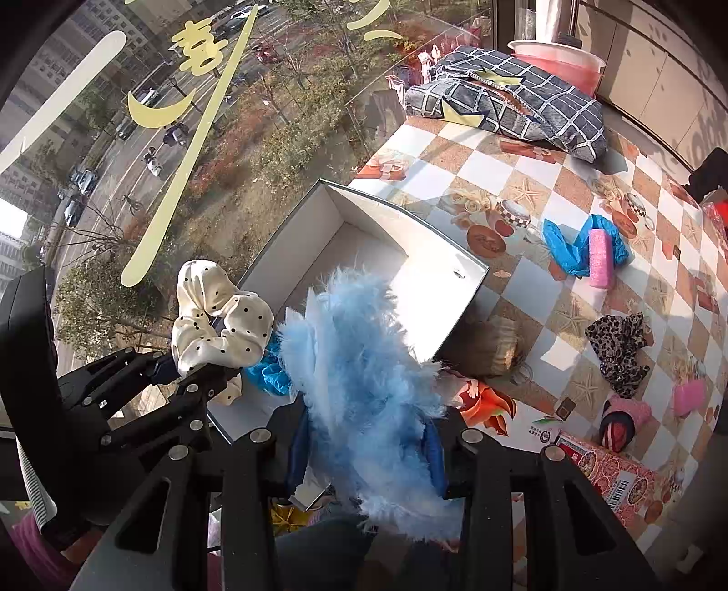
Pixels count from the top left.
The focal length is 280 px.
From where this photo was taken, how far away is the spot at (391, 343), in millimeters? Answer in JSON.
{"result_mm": 105}
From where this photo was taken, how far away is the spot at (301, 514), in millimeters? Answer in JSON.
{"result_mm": 678}
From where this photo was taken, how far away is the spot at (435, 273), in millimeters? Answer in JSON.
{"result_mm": 317}
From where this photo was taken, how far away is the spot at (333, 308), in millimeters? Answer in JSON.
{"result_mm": 105}
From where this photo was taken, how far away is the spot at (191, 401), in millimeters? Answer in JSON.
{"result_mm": 122}
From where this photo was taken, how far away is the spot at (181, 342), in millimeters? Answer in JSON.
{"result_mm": 150}
